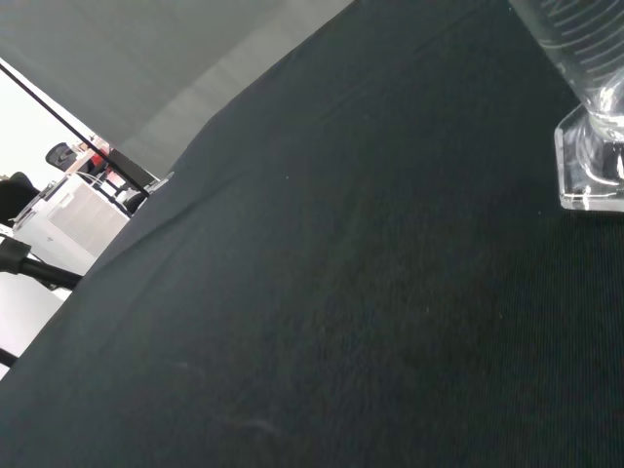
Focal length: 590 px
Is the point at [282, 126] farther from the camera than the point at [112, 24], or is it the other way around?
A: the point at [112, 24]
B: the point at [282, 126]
A
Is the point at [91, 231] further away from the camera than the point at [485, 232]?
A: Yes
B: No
A
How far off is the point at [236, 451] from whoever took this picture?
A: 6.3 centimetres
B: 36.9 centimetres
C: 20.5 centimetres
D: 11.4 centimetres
C
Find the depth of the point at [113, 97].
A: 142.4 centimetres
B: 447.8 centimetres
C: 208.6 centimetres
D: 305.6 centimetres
C
